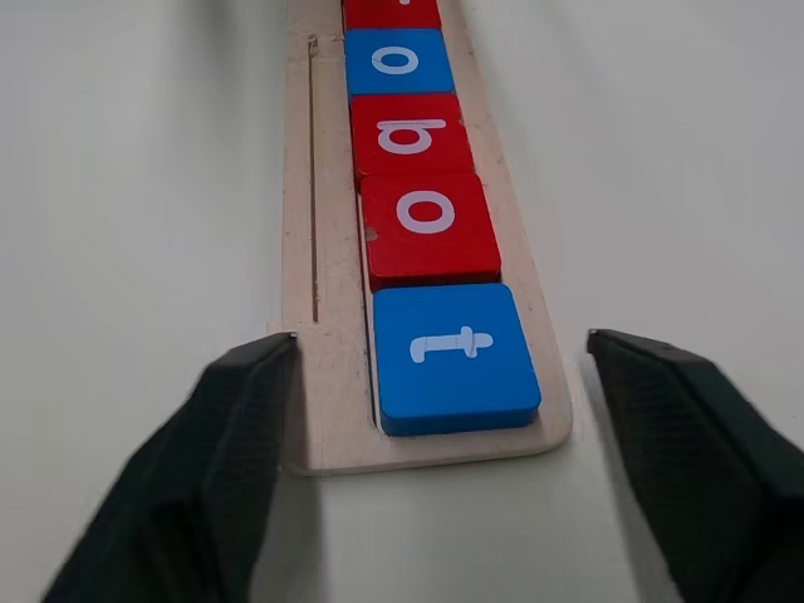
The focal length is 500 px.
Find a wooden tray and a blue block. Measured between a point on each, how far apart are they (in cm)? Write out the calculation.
Wooden tray: pixel (333, 434), depth ≈ 10.1 cm
Blue block: pixel (465, 377), depth ≈ 9.8 cm
Offset across the image ≈ 2.9 cm
Depth offset = 10.1 - 9.8 = 0.3 cm
Distance = √(offset across the image² + depth offset²) = √(2.9² + 0.3²) = 2.9 cm
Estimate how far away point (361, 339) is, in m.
0.112
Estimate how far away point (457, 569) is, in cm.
9.6
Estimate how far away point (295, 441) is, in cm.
10.0
